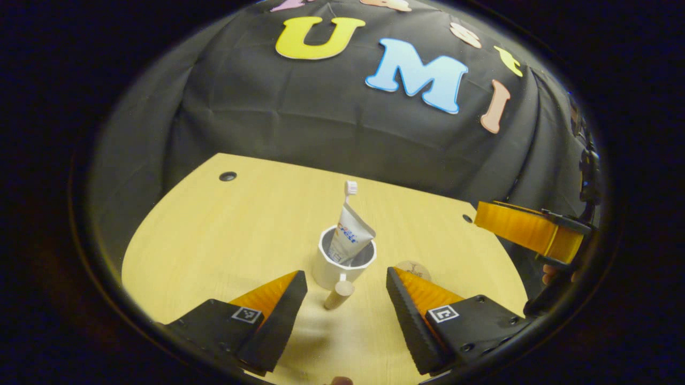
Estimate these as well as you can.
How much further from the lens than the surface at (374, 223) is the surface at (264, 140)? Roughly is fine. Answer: roughly 178 mm
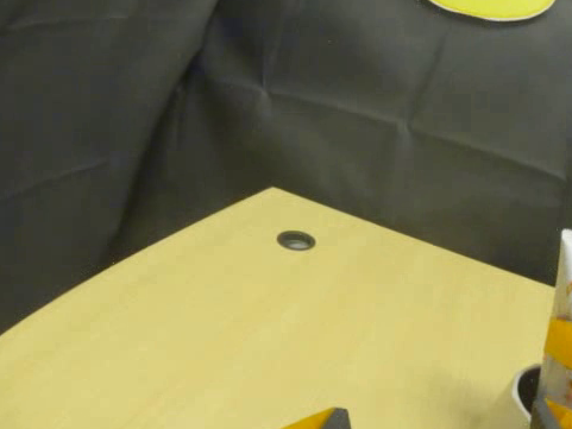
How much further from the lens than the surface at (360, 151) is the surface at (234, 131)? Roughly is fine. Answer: roughly 160 mm
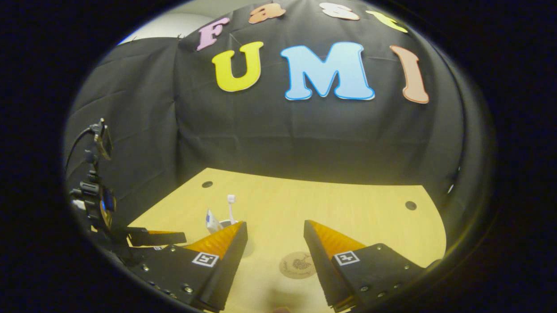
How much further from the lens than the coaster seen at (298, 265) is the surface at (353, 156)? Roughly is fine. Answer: roughly 292 mm
